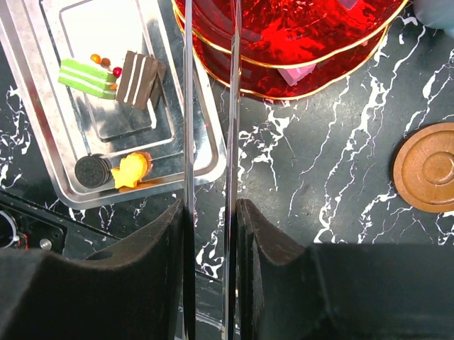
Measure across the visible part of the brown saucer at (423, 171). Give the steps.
Actual size: about 9.9 cm
Opposite edges: (423, 129), (423, 210)
Size in the image = 210 - 129 = 81 px
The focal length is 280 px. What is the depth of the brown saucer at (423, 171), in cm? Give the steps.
Depth = focal length * actual size / size in the image = 280 * 9.9 / 81 = 34.2 cm
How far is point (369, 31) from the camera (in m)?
0.205
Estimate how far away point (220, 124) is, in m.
0.362
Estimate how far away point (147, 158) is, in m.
0.384
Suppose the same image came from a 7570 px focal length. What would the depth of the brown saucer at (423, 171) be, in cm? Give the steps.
Depth = focal length * actual size / size in the image = 7570 * 9.9 / 81 = 925.2 cm
